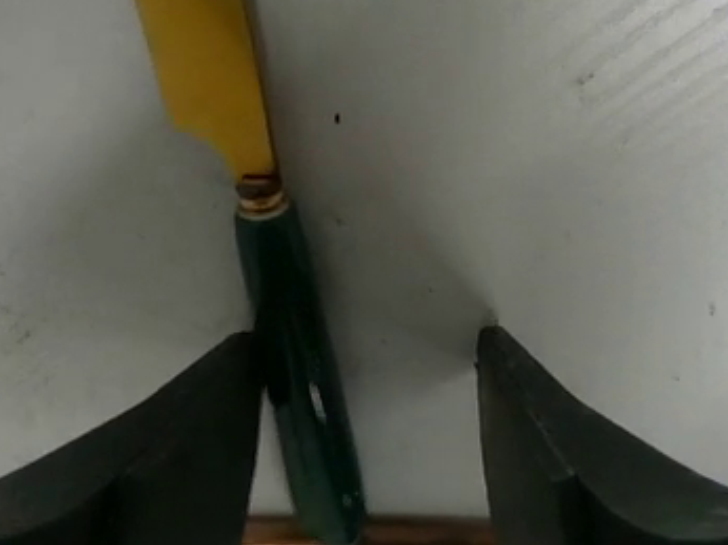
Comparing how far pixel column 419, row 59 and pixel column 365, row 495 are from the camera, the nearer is pixel column 419, row 59.
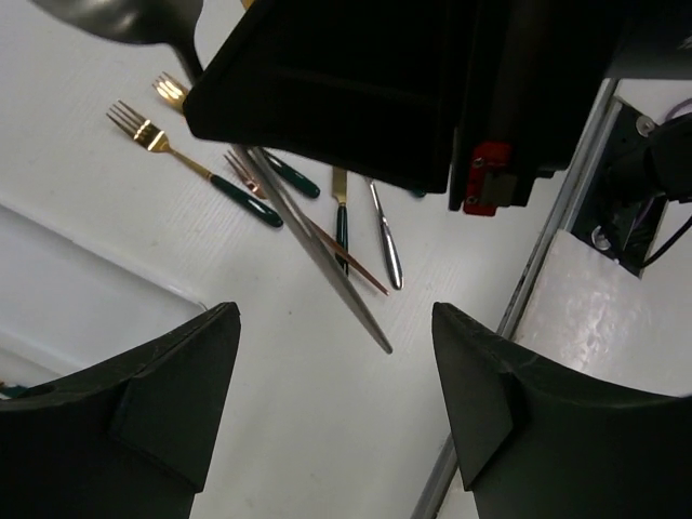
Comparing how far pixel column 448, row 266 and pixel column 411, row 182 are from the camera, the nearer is pixel column 411, row 182.
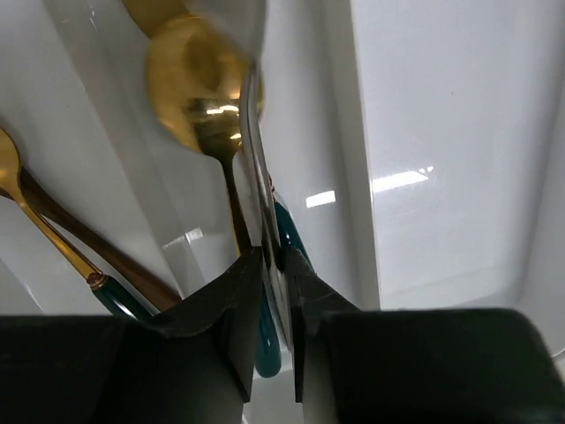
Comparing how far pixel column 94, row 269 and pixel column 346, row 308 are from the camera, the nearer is pixel column 346, row 308.
